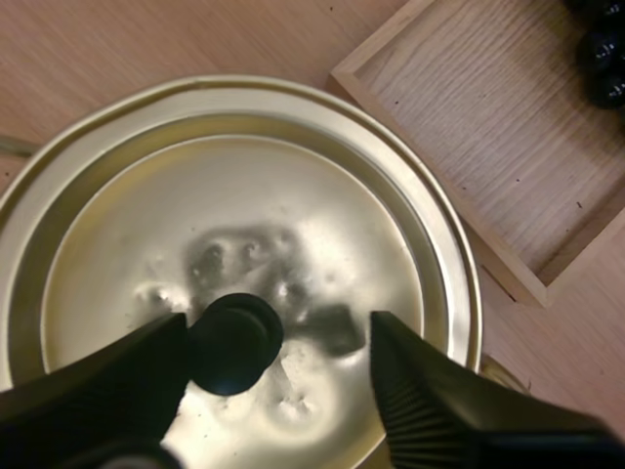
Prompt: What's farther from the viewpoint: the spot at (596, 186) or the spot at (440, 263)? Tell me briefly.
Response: The spot at (596, 186), it's more distant.

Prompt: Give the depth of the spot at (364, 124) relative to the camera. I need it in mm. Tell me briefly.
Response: Somewhere near 130 mm.

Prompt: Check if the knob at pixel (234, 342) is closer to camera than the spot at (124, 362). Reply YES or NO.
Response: NO

